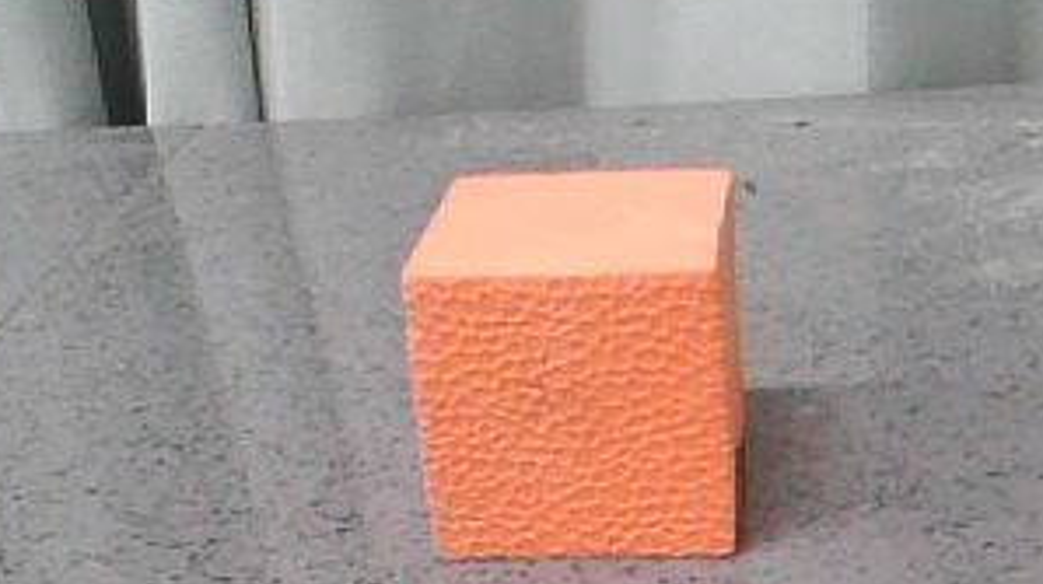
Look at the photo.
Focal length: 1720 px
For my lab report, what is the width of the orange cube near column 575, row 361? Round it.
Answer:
0.06 meters
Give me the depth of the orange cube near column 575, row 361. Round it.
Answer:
0.32 meters
